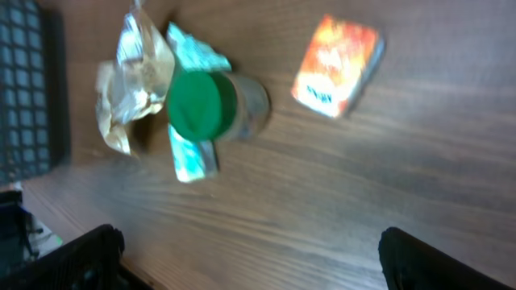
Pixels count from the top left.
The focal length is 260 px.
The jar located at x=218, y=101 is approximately 0.06 metres in width.
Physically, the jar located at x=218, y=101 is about 0.10 metres in length.
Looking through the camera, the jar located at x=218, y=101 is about 0.22 metres away.
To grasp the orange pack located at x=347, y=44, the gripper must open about 0.05 metres.
